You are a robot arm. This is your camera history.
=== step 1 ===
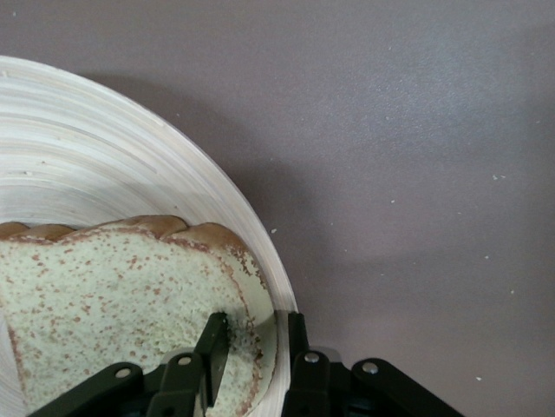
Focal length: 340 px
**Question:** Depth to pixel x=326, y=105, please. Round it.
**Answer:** 7 in

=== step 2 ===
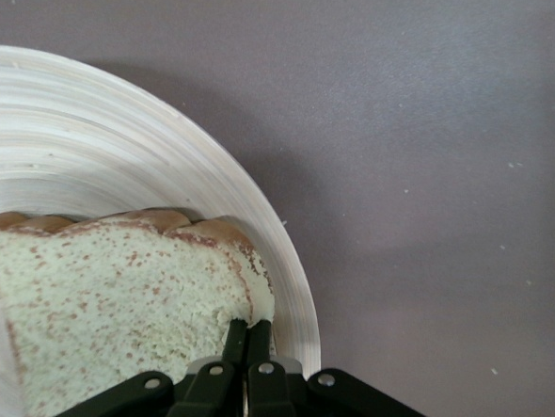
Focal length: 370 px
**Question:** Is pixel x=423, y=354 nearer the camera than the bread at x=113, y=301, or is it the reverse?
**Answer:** The bread at x=113, y=301

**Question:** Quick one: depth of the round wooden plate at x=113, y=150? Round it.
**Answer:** 7 in

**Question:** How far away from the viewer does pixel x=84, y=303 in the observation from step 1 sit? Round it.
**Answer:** 7 in

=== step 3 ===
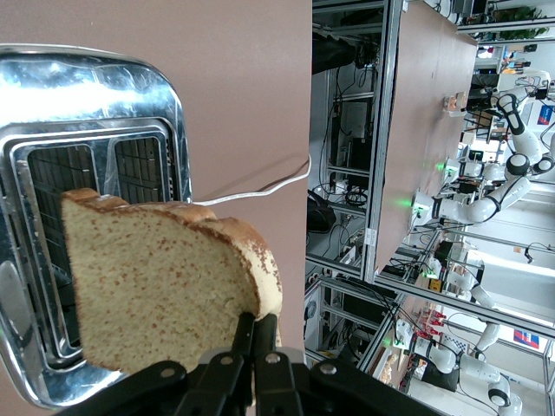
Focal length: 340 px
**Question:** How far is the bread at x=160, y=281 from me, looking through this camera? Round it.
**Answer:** 7 in

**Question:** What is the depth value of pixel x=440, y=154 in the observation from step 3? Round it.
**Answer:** 92 in

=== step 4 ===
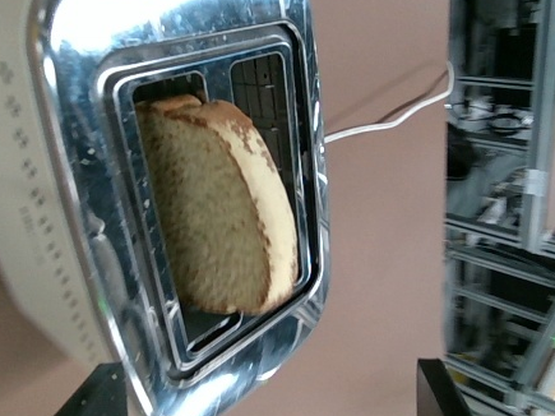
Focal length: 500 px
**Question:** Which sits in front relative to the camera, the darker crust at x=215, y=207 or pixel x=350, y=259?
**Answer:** The darker crust at x=215, y=207

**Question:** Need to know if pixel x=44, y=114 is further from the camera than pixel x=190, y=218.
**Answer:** No

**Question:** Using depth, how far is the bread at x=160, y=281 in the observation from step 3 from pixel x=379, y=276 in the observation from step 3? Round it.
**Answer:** 63 in

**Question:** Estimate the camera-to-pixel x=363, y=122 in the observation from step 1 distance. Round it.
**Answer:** 7 in

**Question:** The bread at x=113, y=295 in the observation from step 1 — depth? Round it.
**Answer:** 7 in

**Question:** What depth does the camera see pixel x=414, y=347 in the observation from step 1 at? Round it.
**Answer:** 8 in

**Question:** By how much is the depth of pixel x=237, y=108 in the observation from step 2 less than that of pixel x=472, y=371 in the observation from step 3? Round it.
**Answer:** 75 in

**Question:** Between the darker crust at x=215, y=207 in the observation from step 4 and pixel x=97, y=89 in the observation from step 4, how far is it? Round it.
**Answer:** 3 in

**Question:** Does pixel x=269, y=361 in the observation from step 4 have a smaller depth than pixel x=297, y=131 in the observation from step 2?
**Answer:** No

